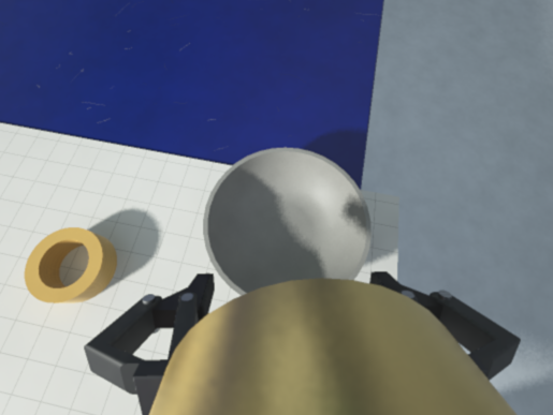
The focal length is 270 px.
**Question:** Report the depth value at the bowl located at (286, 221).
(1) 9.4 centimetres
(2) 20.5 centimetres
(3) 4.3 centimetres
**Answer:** 2

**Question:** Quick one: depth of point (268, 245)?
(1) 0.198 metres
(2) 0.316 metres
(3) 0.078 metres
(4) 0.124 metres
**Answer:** 1

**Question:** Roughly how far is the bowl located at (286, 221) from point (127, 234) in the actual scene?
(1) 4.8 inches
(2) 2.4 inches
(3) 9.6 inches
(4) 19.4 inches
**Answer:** 1

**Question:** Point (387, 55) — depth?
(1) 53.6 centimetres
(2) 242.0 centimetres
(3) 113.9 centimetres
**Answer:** 3

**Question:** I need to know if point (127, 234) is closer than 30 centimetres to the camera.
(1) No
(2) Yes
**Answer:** 2

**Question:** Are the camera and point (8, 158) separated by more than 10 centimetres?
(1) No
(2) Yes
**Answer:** 2

